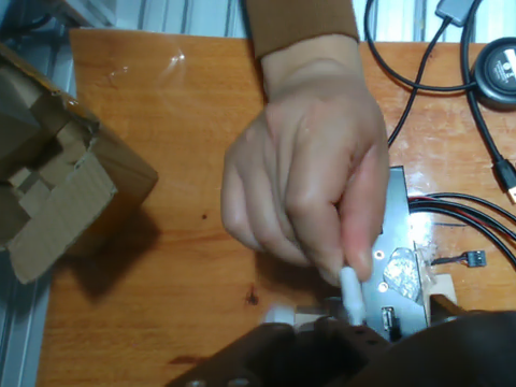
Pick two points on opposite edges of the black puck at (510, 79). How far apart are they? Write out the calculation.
Actual span ≈ 6.2 cm
Endpoints: (510, 38), (510, 109)
Span in pixels = 109 − 38 = 71 px
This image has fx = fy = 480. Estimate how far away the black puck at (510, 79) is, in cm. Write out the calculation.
Depth = focal length × actual span / span in pixels = 480 × 6.2 / 71 = 41.9 cm
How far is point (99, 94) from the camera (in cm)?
47.6
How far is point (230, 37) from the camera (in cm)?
47.4
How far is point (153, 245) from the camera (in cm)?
44.7
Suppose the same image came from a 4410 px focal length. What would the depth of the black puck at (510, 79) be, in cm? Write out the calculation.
Depth = focal length × actual span / span in pixels = 4410 × 6.2 / 71 = 385.1 cm
